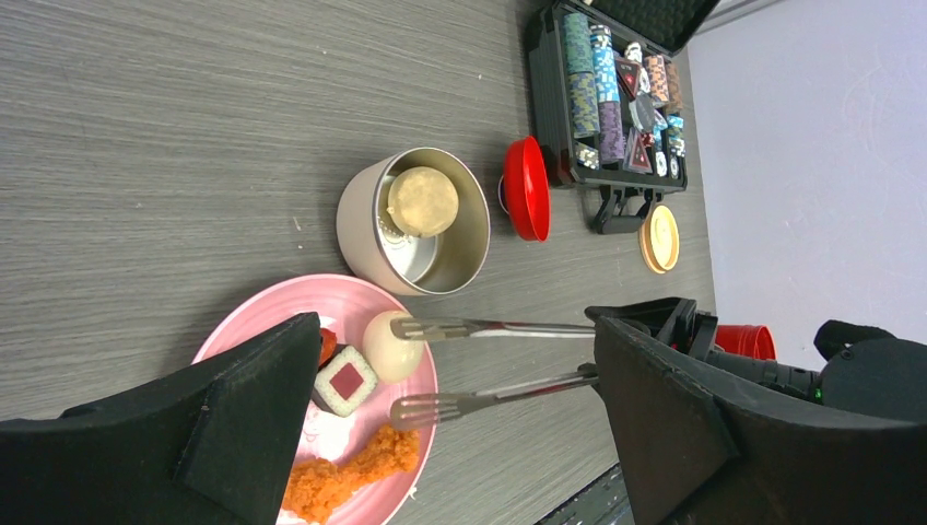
What's the horizontal offset of the red lid seen at <529, 218> from the tool tip in this view? (Unit: cm) -> Right 6.7 cm
The pale egg seen at <390, 354> — how far ahead of the fingertips along the approach axis? (Unit: cm) -> Roughly 9.7 cm
Sideways adjustment for the pink plate seen at <345, 300>? (Unit: cm) -> Left 8.6 cm
By how much, and which way, is the pale egg seen at <390, 354> off to the side of the gripper? (Unit: cm) -> Left 5.3 cm
Forward distance along the gripper's axis, fingertips to the red lid seen at <529, 218>? (Unit: cm) -> Roughly 24.6 cm
The pink plate seen at <345, 300>: how far in front of the fingers, along the direction the hand points? (Unit: cm) -> Roughly 12.8 cm
